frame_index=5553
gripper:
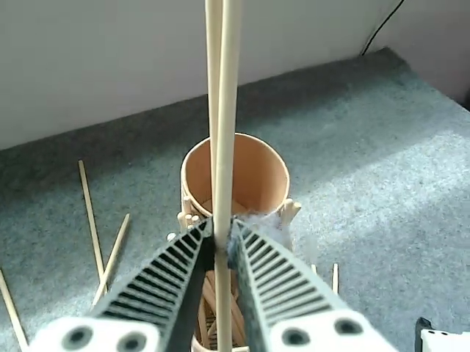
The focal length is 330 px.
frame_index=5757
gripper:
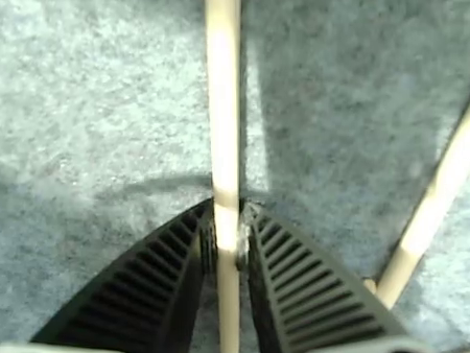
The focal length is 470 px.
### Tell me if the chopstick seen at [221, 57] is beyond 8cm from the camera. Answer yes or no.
Yes

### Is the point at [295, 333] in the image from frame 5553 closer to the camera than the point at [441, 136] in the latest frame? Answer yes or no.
Yes

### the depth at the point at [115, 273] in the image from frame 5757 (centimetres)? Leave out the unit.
10.3

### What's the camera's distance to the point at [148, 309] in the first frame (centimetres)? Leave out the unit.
8.6

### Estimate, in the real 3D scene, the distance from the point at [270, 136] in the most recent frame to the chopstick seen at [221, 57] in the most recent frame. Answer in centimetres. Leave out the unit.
3.4

